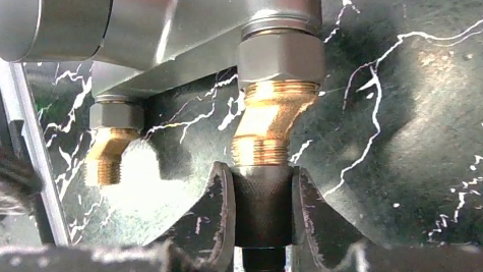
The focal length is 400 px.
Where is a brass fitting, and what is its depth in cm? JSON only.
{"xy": [276, 104], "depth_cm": 12.5}
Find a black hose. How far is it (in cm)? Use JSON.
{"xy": [262, 263], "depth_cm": 12.1}
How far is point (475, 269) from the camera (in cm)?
3.3
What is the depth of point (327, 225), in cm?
8.7
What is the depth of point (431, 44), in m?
0.148
